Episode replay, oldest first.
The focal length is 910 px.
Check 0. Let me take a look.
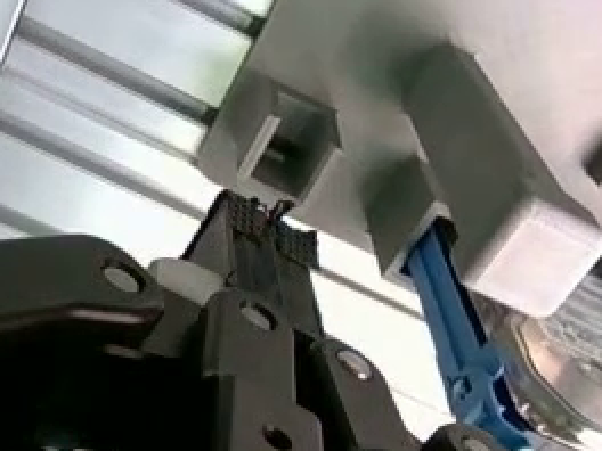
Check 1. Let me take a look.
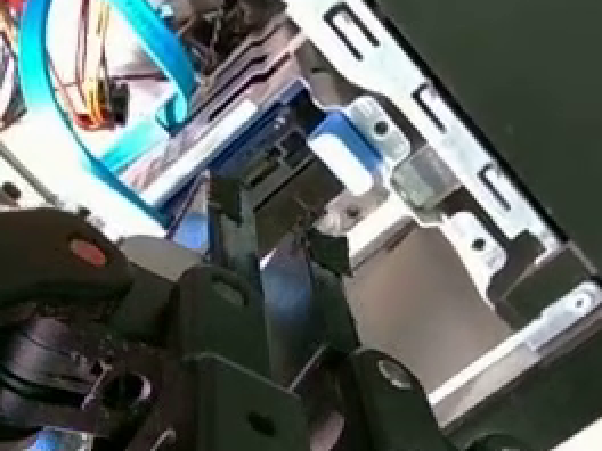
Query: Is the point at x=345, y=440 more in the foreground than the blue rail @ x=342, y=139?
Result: yep
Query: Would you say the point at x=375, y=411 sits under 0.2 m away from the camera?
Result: yep
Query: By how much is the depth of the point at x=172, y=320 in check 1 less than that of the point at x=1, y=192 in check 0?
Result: 0.260 m
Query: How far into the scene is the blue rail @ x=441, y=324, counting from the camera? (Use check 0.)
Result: ~0.306 m
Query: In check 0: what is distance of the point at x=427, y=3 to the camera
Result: ~0.346 m
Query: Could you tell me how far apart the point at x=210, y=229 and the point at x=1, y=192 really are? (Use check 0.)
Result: ~0.239 m
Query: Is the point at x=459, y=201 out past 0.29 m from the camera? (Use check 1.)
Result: nope
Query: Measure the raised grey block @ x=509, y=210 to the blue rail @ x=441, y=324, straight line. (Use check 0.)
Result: ~0.082 m
